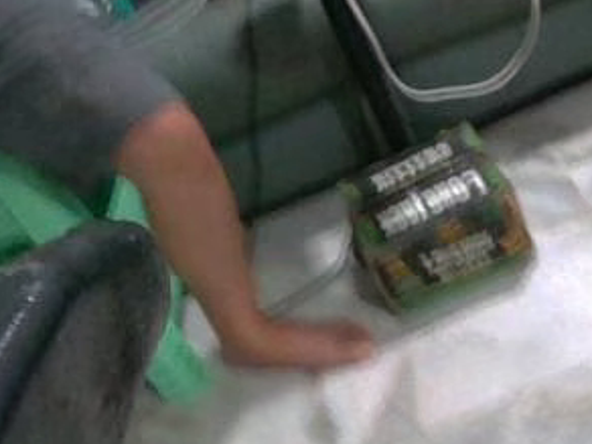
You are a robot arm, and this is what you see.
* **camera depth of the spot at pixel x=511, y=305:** 1.19 m.
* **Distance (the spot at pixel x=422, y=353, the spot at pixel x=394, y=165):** 0.30 m.
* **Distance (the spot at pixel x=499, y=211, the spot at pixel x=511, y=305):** 0.14 m.
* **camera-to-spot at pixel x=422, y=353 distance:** 1.19 m.
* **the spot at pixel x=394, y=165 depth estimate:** 1.31 m.
